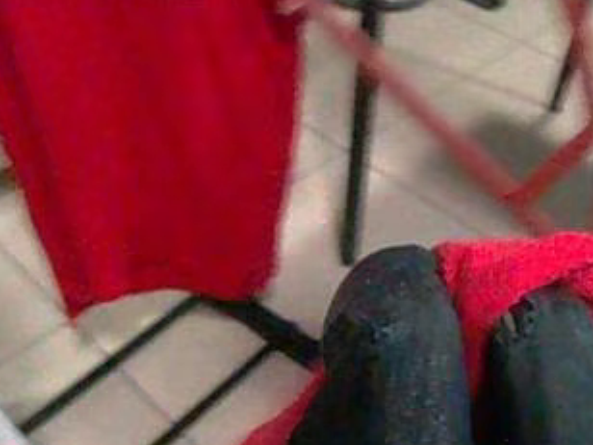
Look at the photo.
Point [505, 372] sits 7cm from the camera.
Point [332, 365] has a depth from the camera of 7cm.
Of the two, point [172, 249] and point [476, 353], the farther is point [172, 249].
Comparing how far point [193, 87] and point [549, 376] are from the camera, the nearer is point [549, 376].
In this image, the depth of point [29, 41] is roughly 68cm.
